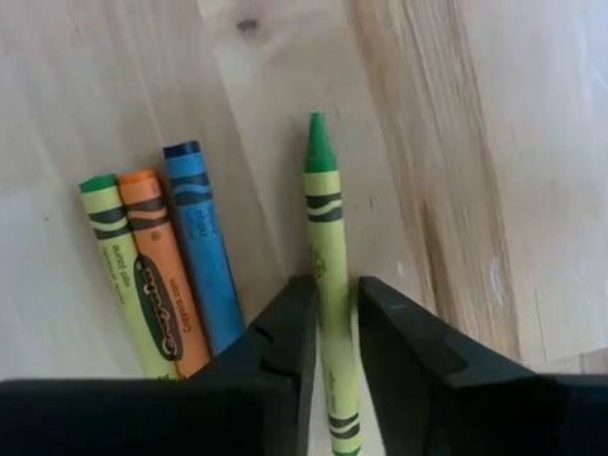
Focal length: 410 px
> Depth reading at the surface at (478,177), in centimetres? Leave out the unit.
9.2
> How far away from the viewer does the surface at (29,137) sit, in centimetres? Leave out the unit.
7.8
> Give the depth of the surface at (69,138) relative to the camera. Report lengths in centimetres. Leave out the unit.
7.9
